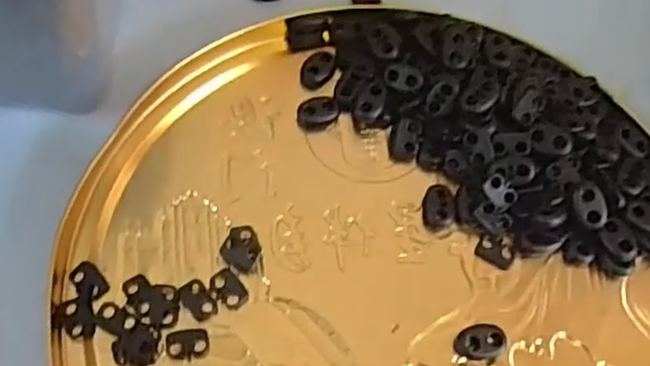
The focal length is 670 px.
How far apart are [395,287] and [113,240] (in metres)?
0.132

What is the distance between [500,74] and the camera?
33.3 cm

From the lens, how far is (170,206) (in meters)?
0.317

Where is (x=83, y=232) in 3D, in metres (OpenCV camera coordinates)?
(-0.111, 0.023, 0.303)

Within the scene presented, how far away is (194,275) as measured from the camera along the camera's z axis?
0.986 feet

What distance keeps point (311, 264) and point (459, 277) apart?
0.069 m

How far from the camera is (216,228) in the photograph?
1.028 ft

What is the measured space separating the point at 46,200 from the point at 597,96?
0.915 feet

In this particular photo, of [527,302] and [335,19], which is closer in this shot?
[527,302]

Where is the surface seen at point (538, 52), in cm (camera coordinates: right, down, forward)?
(11.4, -7.0, 36.2)

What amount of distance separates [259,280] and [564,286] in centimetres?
14.0

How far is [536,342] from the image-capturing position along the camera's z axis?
29.9 cm

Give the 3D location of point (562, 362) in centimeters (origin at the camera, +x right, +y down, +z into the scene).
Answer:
(10.4, 7.9, 29.7)

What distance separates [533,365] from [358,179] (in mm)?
117

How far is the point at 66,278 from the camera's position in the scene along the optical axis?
11.61 inches

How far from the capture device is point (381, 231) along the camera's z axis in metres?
0.318

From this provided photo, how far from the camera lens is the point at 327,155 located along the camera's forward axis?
0.335m

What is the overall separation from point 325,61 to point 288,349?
0.151 metres

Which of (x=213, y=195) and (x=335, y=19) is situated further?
(x=335, y=19)

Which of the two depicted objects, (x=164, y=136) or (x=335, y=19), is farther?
(x=335, y=19)

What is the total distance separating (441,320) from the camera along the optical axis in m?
0.301
